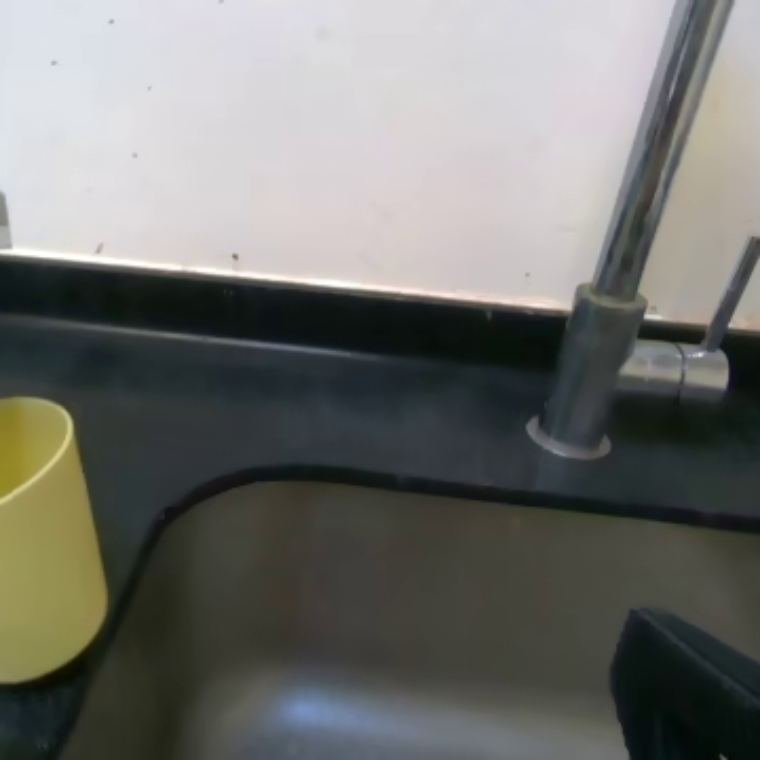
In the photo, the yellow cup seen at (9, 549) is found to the left of the gripper.
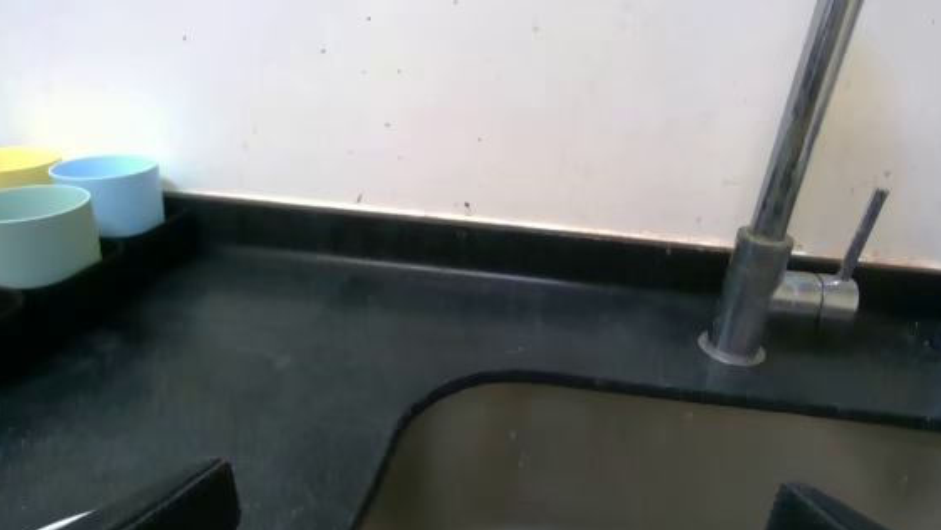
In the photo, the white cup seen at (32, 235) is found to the left of the gripper.
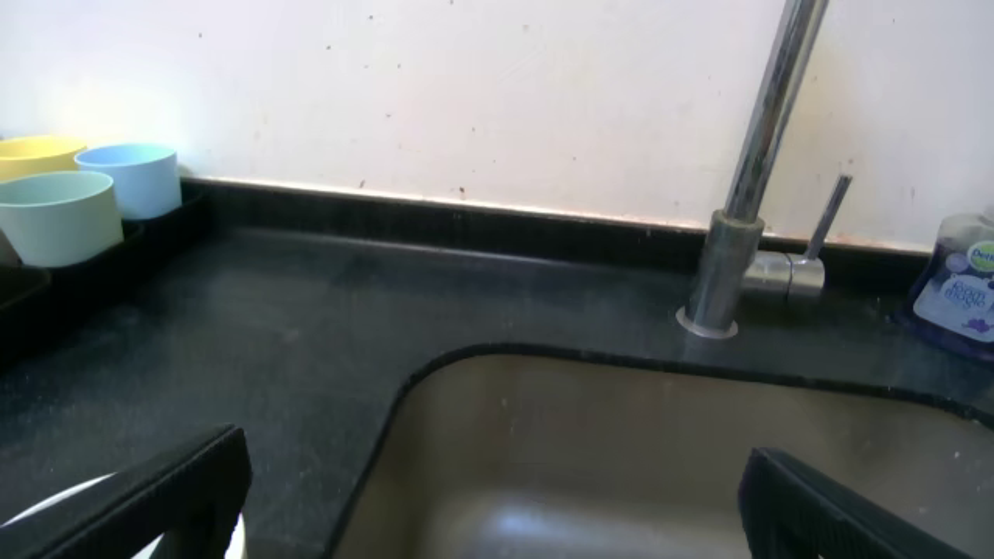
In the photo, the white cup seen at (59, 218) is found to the left of the gripper.
